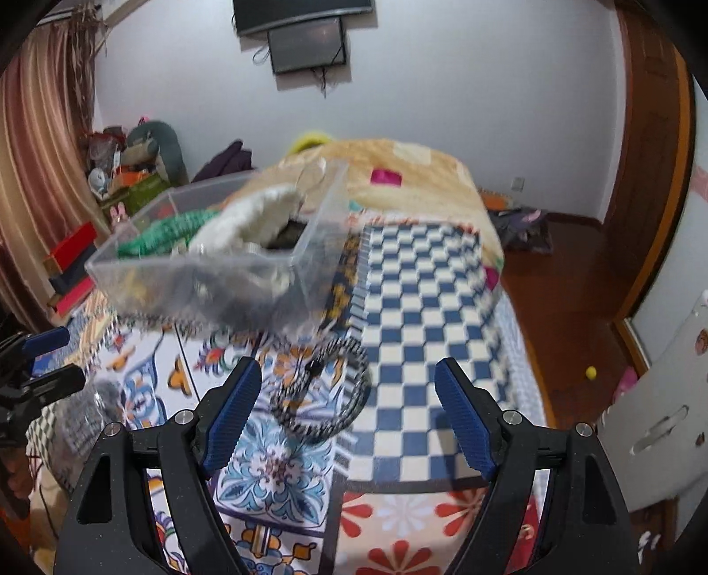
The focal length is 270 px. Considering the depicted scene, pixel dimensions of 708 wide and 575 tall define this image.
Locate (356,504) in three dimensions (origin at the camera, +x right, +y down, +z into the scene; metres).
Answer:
(0.005, 0.109, 0.110)

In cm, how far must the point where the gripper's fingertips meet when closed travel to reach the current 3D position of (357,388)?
3.8

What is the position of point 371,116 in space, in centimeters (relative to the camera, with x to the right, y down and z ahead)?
(13.6, -98.2, 128.5)

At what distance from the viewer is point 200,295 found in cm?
17.9

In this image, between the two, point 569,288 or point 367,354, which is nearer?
point 367,354

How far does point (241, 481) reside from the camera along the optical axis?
12.0 cm

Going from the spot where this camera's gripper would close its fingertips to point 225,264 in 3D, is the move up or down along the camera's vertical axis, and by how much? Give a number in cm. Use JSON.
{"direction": "up", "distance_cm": 5.3}

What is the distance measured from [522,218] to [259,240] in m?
1.413

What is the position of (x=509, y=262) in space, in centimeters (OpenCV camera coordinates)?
(85.0, -16.3, 124.2)

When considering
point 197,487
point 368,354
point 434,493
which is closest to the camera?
point 197,487

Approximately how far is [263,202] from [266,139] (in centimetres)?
155.4

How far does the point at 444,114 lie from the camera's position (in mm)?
1219

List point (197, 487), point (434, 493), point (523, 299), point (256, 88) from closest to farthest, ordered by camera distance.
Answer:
point (197, 487)
point (434, 493)
point (523, 299)
point (256, 88)

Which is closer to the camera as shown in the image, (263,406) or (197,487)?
(197,487)

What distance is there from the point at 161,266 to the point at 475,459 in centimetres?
20.7

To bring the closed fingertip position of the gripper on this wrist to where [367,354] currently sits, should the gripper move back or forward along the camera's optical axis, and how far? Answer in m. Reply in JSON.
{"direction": "forward", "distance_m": 0.049}

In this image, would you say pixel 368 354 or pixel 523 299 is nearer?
pixel 368 354

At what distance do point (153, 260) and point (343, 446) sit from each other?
0.178 m

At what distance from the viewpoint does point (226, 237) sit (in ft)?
0.512

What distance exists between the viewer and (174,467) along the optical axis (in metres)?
0.048

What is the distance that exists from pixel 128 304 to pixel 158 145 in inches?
67.45

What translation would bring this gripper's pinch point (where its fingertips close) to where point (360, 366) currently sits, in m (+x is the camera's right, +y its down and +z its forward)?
(0.008, 0.010, 0.043)

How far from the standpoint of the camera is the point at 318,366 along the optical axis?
0.577 ft

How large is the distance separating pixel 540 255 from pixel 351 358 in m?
1.568

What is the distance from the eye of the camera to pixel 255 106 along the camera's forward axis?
126.5 cm

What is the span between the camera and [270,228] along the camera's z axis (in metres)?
0.193

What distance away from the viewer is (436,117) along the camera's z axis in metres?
1.242
